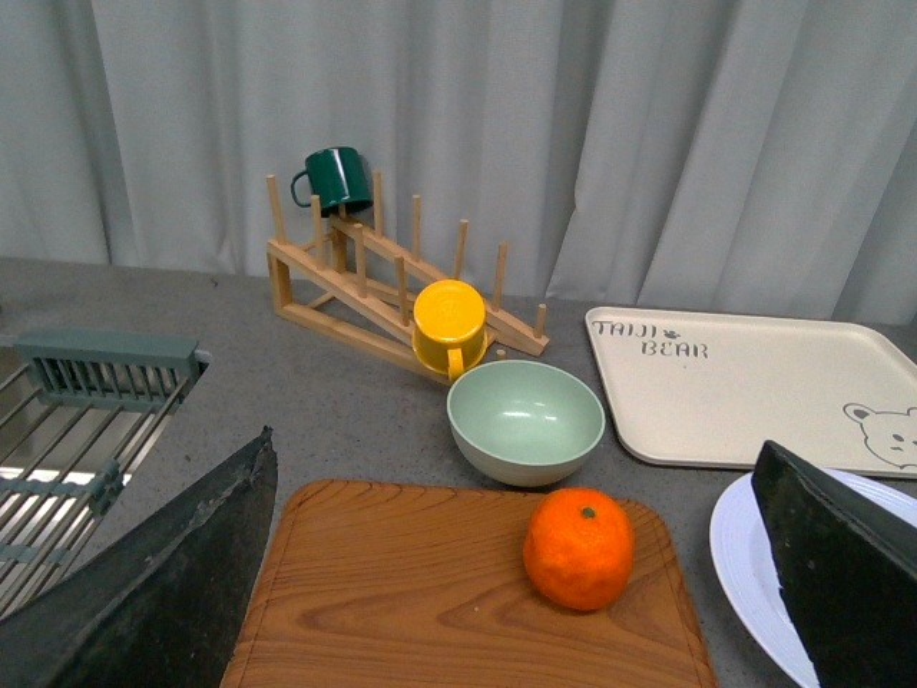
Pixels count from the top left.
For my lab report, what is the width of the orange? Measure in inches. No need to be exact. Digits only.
3
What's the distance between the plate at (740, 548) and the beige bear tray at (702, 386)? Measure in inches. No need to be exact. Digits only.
10
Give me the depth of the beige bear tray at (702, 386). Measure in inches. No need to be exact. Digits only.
25
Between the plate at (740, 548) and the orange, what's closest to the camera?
orange
